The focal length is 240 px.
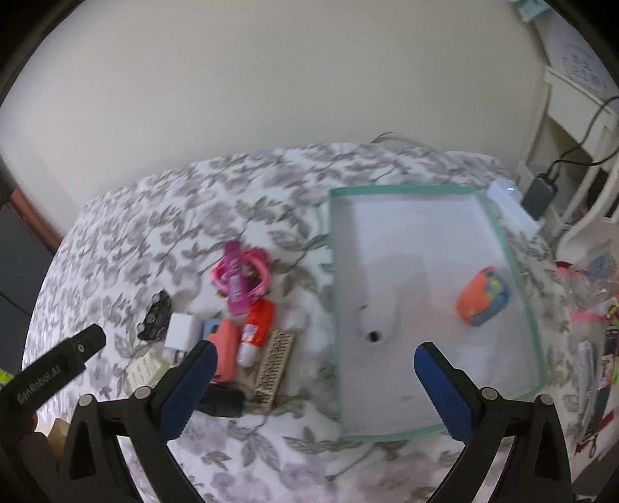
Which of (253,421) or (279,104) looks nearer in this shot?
(253,421)

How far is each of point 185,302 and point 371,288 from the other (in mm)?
236

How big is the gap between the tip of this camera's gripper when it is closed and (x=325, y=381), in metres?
0.112

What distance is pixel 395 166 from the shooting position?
36.3 cm

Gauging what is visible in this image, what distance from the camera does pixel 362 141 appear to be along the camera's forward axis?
440mm

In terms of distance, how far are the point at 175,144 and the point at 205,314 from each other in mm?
455

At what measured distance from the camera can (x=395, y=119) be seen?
0.387 m

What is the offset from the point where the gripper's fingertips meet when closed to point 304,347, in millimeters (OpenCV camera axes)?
(-11, 40, 107)

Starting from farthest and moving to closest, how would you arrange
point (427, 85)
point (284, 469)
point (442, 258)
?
point (427, 85) > point (442, 258) > point (284, 469)

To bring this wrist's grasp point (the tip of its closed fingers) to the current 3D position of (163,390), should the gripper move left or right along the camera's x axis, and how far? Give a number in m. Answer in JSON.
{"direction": "left", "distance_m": 0.054}

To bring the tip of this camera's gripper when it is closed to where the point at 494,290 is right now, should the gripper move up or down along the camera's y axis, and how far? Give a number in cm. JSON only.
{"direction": "up", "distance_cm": 2.1}

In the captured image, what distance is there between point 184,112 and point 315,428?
61.1 cm

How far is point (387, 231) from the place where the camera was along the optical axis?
11.58 inches

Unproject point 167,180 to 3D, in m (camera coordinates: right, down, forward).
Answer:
(-0.347, -0.219, 0.458)

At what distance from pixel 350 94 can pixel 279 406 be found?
19.82 inches

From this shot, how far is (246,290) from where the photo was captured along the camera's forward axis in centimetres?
22.9

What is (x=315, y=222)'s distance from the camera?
31.9cm

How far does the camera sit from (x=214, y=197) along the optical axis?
0.381 metres

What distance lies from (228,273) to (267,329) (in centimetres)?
7.0

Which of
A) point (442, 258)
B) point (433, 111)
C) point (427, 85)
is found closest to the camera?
point (442, 258)

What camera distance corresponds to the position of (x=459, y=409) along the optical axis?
0.061 meters

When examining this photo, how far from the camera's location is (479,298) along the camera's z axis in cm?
18.5

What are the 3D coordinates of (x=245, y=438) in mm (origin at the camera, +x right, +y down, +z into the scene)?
(-69, 168, 191)

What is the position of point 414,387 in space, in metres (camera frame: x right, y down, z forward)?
(0.098, 0.112, 0.198)

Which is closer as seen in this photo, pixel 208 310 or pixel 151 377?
pixel 151 377

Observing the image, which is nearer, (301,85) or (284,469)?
(284,469)

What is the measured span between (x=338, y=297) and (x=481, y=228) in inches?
9.34
